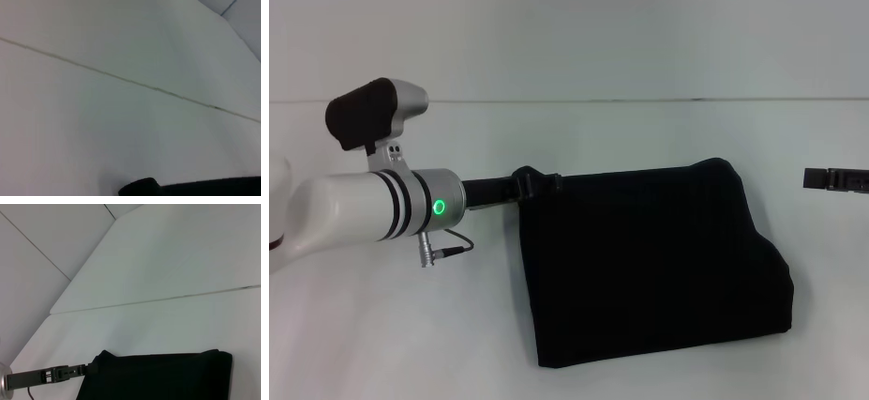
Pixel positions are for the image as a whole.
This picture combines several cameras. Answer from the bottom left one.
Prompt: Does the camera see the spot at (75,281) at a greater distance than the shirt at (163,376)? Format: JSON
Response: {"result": true}

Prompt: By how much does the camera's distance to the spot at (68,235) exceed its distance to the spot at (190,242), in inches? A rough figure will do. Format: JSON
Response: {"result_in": 15}

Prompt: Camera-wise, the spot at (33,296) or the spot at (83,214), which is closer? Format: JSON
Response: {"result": "spot at (33,296)"}

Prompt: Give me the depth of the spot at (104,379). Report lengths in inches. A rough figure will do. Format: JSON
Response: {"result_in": 18}

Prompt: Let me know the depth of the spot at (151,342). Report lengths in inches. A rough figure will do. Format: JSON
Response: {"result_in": 18}

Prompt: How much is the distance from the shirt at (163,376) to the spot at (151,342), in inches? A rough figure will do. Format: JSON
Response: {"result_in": 3}

